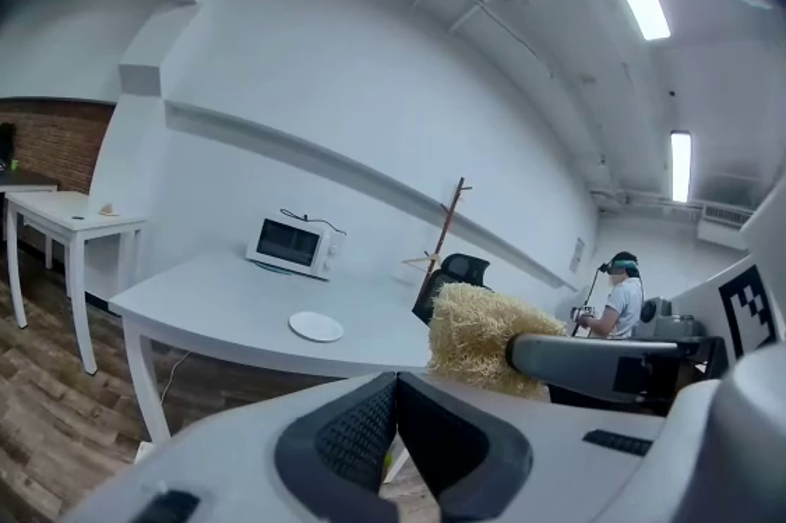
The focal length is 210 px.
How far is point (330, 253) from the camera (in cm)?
100.2
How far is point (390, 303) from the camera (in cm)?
107.3
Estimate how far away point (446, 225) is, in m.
1.587
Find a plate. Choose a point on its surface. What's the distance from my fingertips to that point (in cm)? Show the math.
Where the fingertips would meet: at (407, 367), depth ≈ 11.0 cm
Plate: at (319, 325), depth ≈ 56.7 cm
Forward = object depth - fingertip depth = 56.7 - 11.0 = 45.7 cm
Right of the fingertips ≈ -21.7 cm
Down from the fingertips ≈ 10.1 cm
Straight-line distance = √(forward² + right² + down²) = √(45.7² + (-21.7)² + 10.1²) = 51.6 cm
